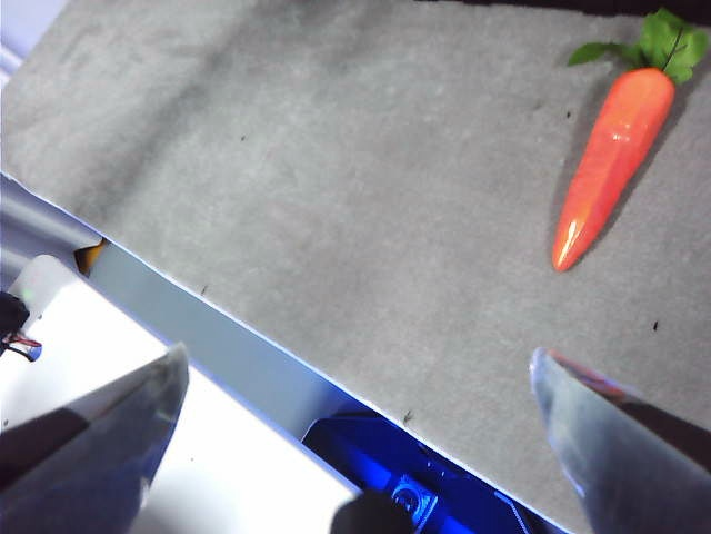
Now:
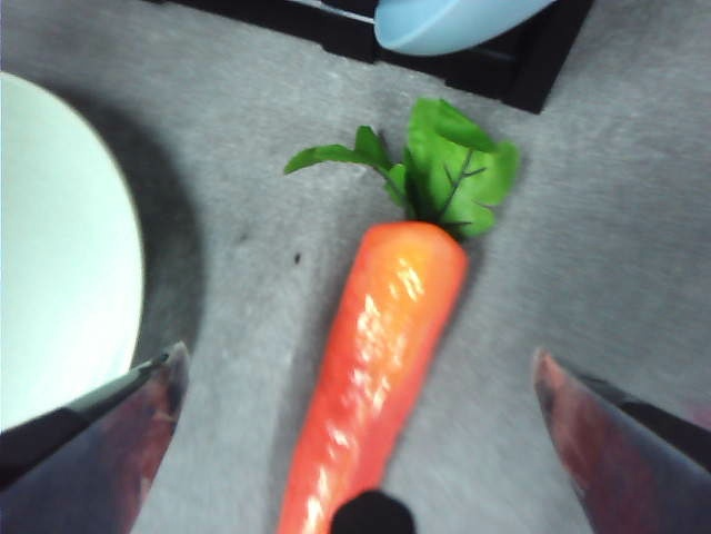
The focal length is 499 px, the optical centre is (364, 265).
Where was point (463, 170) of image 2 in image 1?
[674, 49]
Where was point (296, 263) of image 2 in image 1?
[567, 116]
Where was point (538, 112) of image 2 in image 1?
out of view
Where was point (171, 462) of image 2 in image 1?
[495, 208]
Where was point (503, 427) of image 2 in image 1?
[696, 186]
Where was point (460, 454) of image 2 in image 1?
[667, 200]
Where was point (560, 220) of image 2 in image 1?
out of view
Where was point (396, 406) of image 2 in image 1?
[630, 154]
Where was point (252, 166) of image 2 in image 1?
[543, 73]
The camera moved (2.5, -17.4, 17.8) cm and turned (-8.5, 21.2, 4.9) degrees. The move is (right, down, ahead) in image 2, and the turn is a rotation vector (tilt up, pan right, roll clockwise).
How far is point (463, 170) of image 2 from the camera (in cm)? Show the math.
In image 1: (674, 49)
Lens distortion: small
With the camera's turn undone = (674, 49) rotated by (8.5, -21.2, -4.9) degrees = (451, -25)
Shift in y = -25 - 170 = -195 px
Pixels from centre = -25 - 265 = -290 px
Depth = (focal length × move down - pixels from centre × move ahead) / shift = (499 × (-17.4) - (-290) × 17.8) / (-195) = (-8682.6 - (-5162)) / (-195) = -3520.6 / (-195) = 18.1 cm
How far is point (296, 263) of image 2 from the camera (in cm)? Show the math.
In image 1: (567, 116)
Lens distortion: small
With the camera's turn undone = (567, 116) rotated by (8.5, -21.2, -4.9) degrees = (362, 36)
Shift in y = 36 - 263 = -227 px
Pixels from centre = 36 - 265 = -229 px
Depth = (focal length × move down - pixels from centre × move ahead) / shift = (499 × (-17.4) - (-229) × 17.8) / (-227) = (-8682.6 - (-4076.2)) / (-227) = -4606.4 / (-227) = 20.3 cm
